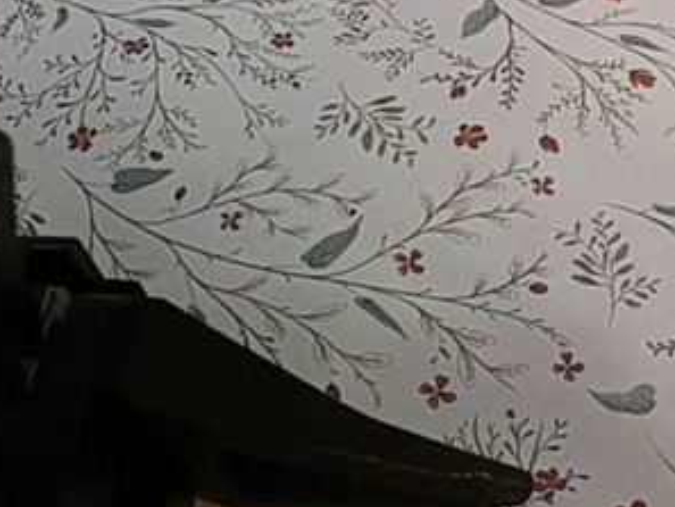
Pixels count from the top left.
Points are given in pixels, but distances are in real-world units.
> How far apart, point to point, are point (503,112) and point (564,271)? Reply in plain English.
The real-world distance between point (503,112) and point (564,271) is approximately 0.097 m.
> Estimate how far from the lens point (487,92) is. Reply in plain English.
Point (487,92) sits 0.393 m from the camera.
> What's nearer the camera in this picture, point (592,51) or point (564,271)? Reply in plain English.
Out of point (592,51) and point (564,271), closest to the camera is point (564,271).
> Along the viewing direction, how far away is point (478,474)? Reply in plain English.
The depth of point (478,474) is 0.132 m.
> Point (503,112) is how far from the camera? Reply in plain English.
Relative to the camera, point (503,112) sits at a depth of 0.385 m.
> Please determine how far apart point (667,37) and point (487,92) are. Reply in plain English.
A straight line from point (667,37) to point (487,92) would be 0.118 m long.
